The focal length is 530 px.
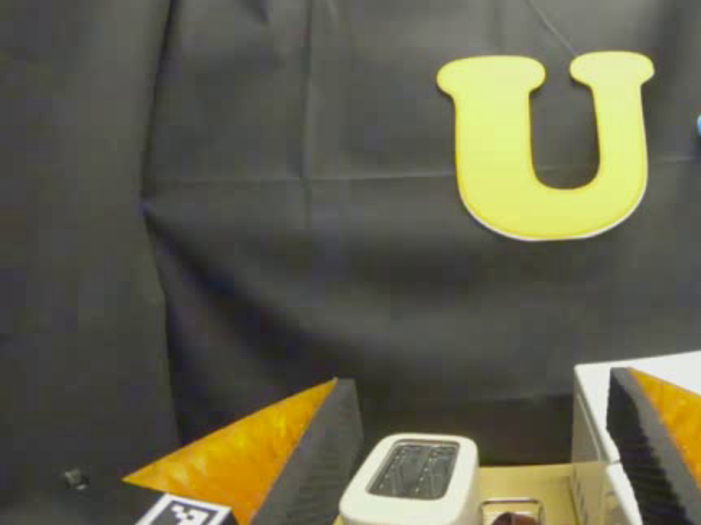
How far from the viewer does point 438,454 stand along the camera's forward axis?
617mm

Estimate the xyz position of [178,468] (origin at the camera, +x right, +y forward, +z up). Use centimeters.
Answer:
(-4.3, 11.0, -5.7)

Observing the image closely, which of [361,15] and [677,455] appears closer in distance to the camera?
[677,455]

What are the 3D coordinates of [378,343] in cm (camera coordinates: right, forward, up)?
(3.8, 79.8, -14.3)

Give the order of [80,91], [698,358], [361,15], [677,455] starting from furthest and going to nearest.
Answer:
[361,15], [80,91], [698,358], [677,455]

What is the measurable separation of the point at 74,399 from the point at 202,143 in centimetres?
51.0

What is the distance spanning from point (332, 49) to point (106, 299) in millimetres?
581

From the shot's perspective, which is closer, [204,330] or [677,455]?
[677,455]

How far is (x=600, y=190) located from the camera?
2.354 feet

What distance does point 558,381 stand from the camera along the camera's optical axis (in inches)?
29.60

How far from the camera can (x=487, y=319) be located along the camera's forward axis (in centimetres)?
76.5

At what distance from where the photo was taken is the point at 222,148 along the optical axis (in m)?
0.829

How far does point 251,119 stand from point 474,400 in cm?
61.9

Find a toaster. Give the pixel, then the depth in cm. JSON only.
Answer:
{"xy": [409, 512], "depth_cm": 49.2}

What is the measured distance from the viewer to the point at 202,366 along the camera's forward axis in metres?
0.858

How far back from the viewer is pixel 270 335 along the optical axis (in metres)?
0.830

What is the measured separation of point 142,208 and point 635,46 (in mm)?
889

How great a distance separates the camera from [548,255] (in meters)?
0.740
